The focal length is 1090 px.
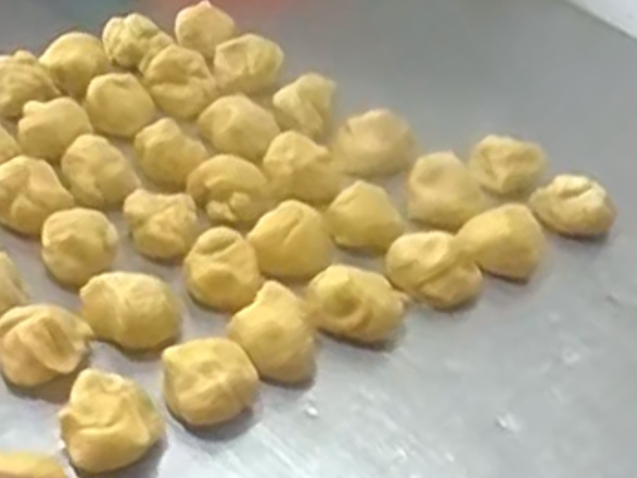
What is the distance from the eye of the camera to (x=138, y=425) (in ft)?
1.464

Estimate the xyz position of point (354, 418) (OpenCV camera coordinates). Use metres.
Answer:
(0.016, 0.081, 0.496)

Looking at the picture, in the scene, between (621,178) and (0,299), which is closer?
(0,299)

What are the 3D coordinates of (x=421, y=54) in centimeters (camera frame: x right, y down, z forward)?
(7.7, -13.7, 80.7)

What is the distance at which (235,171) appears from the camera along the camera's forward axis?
0.594 metres

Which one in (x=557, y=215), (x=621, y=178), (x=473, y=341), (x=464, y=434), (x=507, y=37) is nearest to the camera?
(x=464, y=434)

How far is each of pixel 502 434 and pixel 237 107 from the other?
0.257 m

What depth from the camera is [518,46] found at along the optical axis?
31.92 inches

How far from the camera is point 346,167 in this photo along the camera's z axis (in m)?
0.635

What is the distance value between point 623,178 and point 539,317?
16.3 cm

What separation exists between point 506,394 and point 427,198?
13.4cm

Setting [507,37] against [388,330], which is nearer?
[388,330]

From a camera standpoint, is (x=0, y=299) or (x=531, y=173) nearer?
(x=0, y=299)

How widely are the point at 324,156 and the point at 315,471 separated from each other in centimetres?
20.3

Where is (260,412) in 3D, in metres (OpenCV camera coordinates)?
(-0.026, 0.079, 0.494)

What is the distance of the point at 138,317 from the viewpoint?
49.9cm

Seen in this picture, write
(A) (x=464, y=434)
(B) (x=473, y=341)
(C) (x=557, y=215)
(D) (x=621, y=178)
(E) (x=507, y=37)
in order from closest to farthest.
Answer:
1. (A) (x=464, y=434)
2. (B) (x=473, y=341)
3. (C) (x=557, y=215)
4. (D) (x=621, y=178)
5. (E) (x=507, y=37)

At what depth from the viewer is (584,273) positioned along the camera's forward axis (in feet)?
1.939

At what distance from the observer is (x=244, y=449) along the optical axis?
480 mm

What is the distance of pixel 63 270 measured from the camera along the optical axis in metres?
0.529

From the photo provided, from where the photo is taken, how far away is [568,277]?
589mm

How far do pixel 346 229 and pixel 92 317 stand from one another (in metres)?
0.153

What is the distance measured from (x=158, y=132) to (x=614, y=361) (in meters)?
0.266
